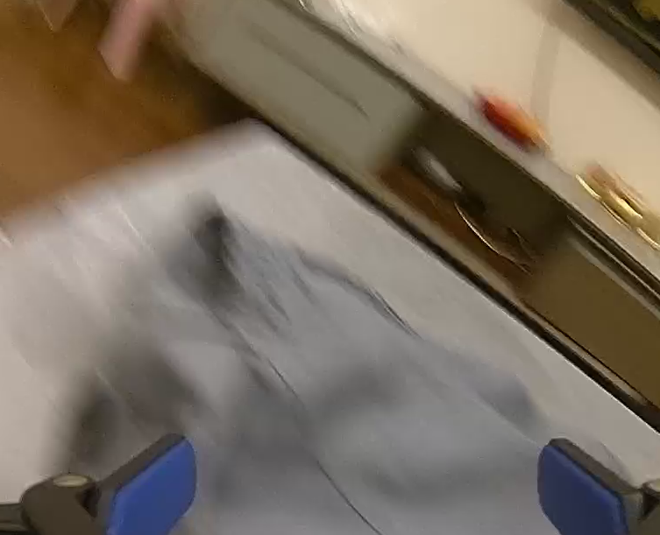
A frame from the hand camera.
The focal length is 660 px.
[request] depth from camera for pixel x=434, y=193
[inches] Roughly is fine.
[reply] 68
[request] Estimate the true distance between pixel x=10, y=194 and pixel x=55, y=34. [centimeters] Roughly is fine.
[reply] 70
